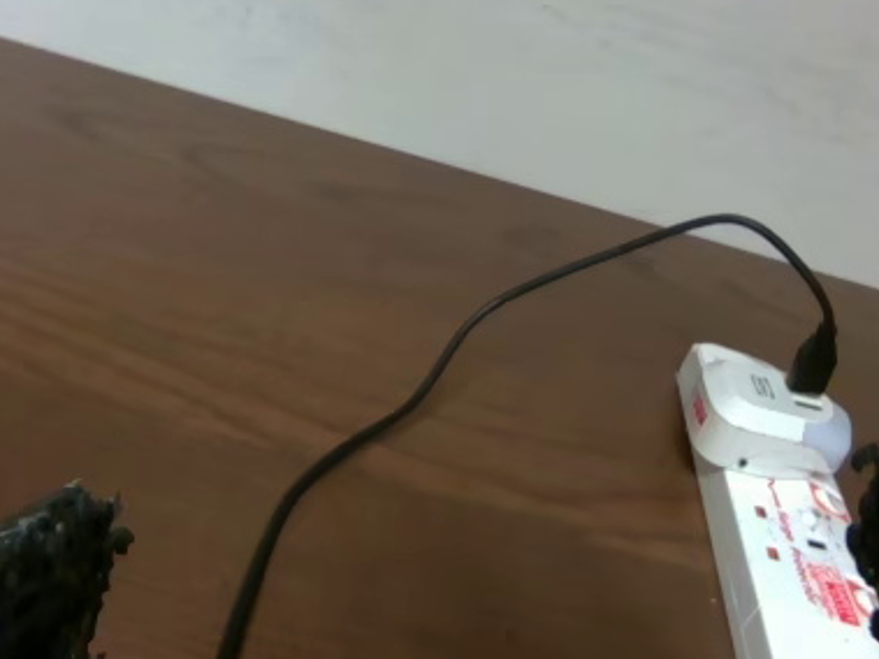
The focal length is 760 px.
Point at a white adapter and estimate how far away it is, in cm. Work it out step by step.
Position in the image: (771, 435)
Opposite edges: (710, 533), (844, 506)
Size in pixels = √((844 - 710)² + (533 - 506)²) = 137 px
Actual size ≈ 5.8 cm
Distance = focal length × actual size / size in pixels = 760 × 5.8 / 137 = 32.2 cm
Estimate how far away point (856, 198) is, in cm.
58.7
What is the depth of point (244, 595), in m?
0.25
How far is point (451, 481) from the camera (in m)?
0.32
